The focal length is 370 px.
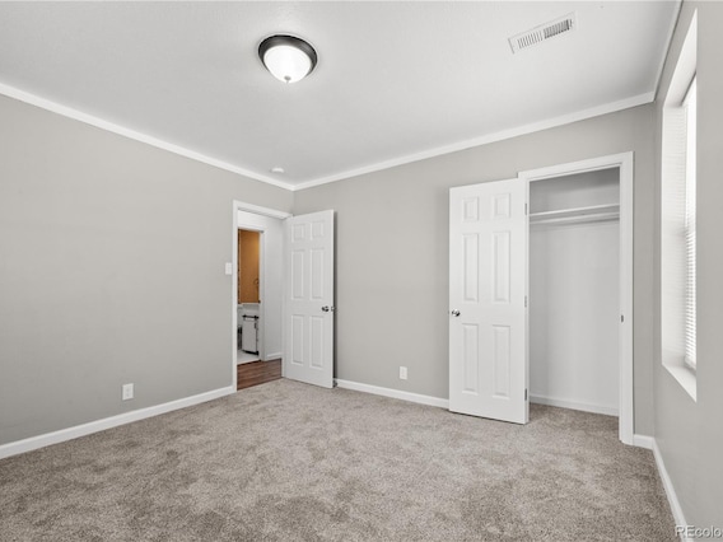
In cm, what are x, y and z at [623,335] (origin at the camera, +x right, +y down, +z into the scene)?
(194, 48, 282)

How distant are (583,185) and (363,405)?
2974 millimetres

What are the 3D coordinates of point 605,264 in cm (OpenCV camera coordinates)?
(225, -6, 351)

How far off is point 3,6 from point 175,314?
97.2 inches

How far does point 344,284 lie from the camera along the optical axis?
4409 millimetres

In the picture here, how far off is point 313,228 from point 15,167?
8.99ft

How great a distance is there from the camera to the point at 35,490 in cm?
208

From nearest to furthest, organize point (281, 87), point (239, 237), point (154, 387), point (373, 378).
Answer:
point (281, 87) < point (154, 387) < point (373, 378) < point (239, 237)

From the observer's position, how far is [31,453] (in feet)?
8.28

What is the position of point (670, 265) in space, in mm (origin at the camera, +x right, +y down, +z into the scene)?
(1871, -34, 2317)

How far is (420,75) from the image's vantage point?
2462 mm

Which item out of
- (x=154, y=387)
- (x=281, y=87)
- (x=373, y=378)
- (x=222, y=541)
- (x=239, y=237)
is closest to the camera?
(x=222, y=541)

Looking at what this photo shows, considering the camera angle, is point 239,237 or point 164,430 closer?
point 164,430

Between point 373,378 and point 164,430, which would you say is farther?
point 373,378

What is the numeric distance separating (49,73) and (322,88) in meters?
1.78

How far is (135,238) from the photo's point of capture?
325 centimetres

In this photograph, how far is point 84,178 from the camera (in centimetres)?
292

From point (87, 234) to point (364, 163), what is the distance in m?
2.73

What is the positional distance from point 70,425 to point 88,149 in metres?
2.18

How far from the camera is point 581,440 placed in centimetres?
285

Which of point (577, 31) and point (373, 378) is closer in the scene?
point (577, 31)

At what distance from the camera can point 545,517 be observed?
1915 millimetres

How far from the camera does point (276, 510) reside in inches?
76.0
